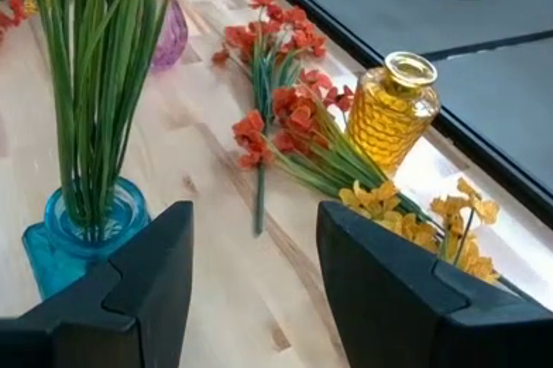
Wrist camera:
TCP correction for the blue vase at <88, 236>: 7.3 centimeters left, 5.7 centimeters down
depth to the blue vase at <88, 236>: 21.1 centimeters
